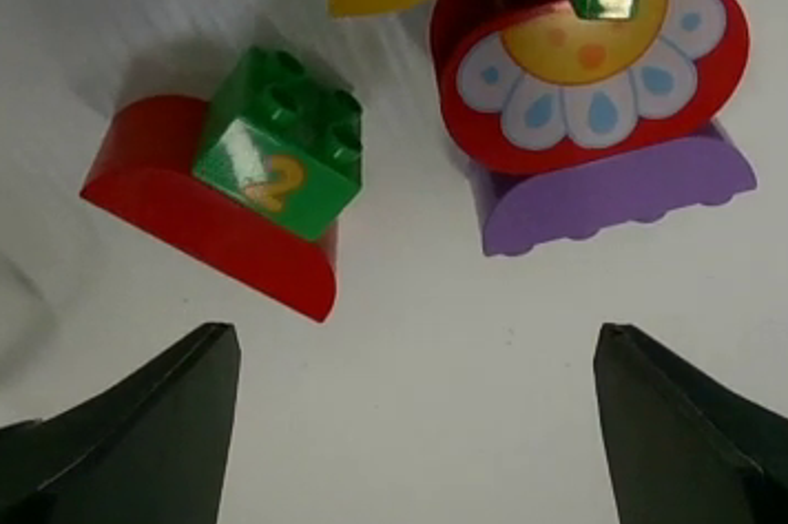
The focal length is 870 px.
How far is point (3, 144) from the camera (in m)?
0.210
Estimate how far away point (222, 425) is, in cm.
13.8
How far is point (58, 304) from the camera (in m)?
0.240
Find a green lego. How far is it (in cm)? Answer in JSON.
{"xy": [277, 147], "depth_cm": 17.9}
